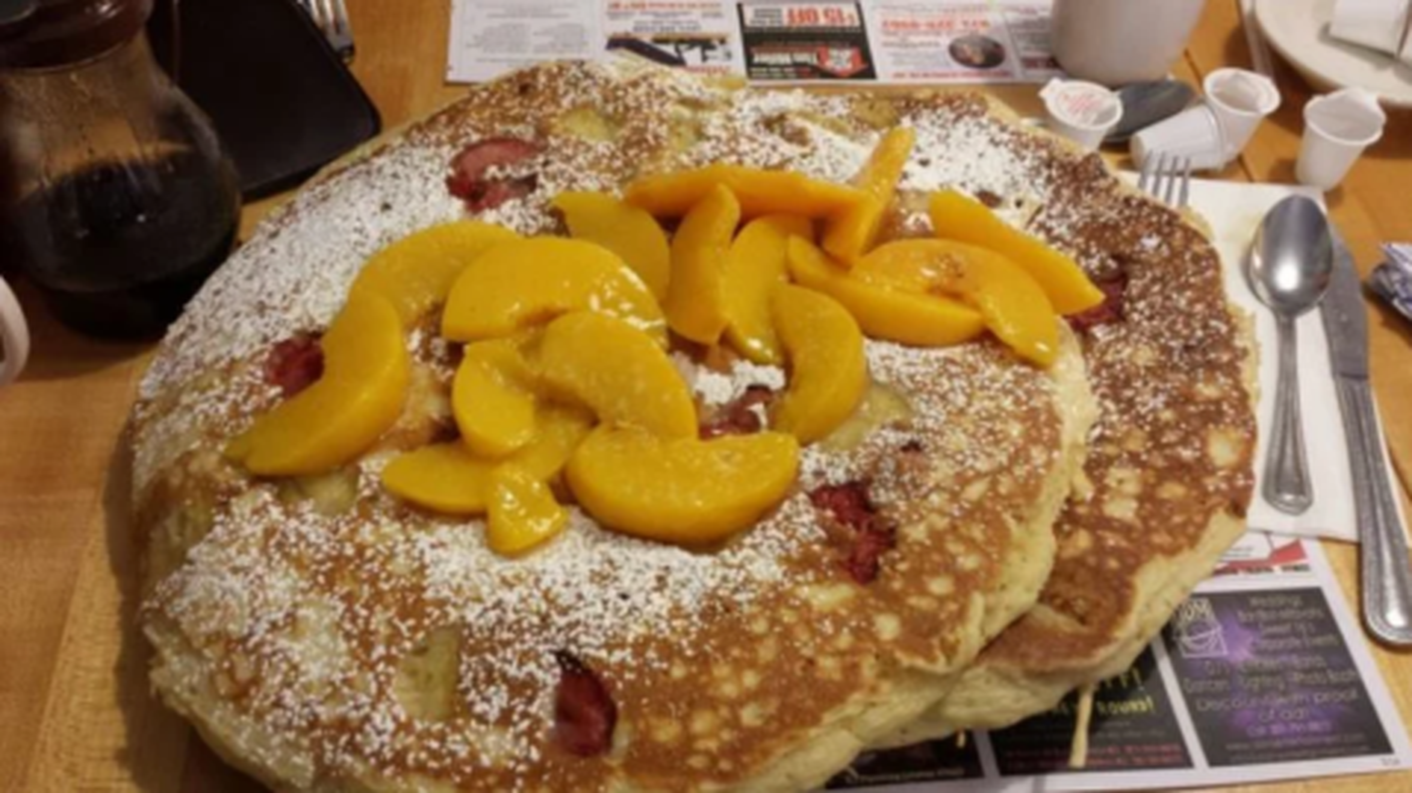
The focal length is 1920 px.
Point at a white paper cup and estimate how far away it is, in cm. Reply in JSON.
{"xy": [1336, 137], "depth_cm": 80.4}
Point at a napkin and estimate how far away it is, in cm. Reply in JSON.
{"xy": [1313, 355], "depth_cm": 72.7}
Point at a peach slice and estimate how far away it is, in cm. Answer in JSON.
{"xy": [744, 190], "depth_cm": 64.8}
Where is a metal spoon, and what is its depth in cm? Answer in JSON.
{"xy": [1289, 296], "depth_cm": 73.4}
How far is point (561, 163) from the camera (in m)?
0.687
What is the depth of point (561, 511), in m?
0.589
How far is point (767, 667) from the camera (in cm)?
56.4
